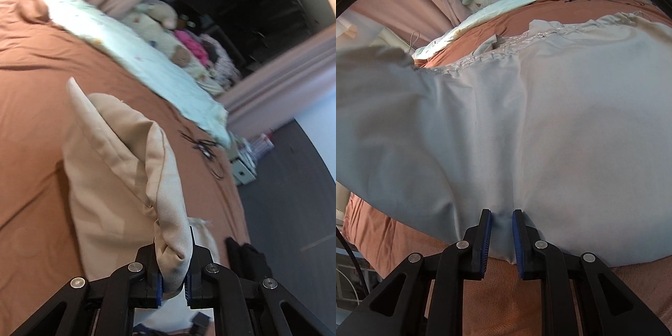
### what is distance of the surface at (179, 217) to the camera
Measure in mm. No need to be exact. Don't use digits.
Eighty-seven millimetres.

### the surface at (129, 24) or the surface at (147, 69) nearer to camera
The surface at (147, 69).

### Depth estimate for the surface at (322, 218), please. Measure in mm. No need to be exact. Don't use digits.
One thousand one hundred fifteen millimetres.

### Which is the closer of the two, the surface at (195, 96) or the surface at (73, 44)?
The surface at (73, 44).

